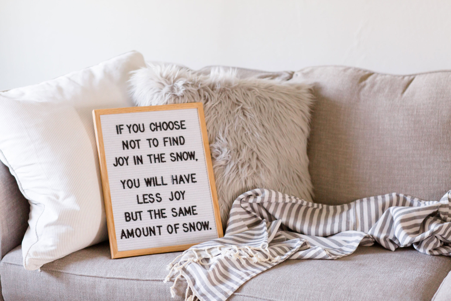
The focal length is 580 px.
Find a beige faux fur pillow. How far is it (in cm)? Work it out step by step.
Location: (241, 126)
Endpoints: (149, 65), (311, 182)
Span in the image = √((311 − 149)² + (182 − 65)²) = 200 px
Actual span ≈ 57.1 cm
Depth = focal length × actual span / span in the image = 580 × 57.1 / 200 = 165.6 cm
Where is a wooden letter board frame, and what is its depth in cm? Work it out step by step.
Location: (107, 183)
Endpoints: (146, 254), (153, 106)
Span in the image = √((153 − 146)² + (254 − 106)²) = 148 px
Actual span ≈ 39.8 cm
Depth = focal length × actual span / span in the image = 580 × 39.8 / 148 = 156.0 cm
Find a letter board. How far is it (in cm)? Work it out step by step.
Location: (156, 178)
Endpoints: (145, 106), (168, 251)
Span in the image = √((168 − 145)² + (251 − 106)²) = 147 px
Actual span ≈ 40.1 cm
Depth = focal length × actual span / span in the image = 580 × 40.1 / 147 = 158.2 cm
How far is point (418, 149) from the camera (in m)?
1.64
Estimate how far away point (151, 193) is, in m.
1.58
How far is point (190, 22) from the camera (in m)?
2.15
